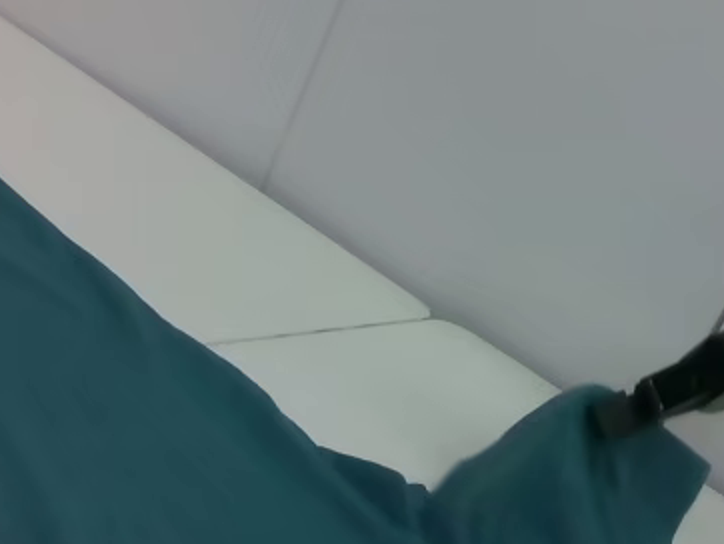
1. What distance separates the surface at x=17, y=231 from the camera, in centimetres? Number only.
69.8
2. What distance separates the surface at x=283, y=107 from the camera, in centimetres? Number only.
101.4
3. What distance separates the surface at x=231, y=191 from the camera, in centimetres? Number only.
97.8
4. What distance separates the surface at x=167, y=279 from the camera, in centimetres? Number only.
73.8
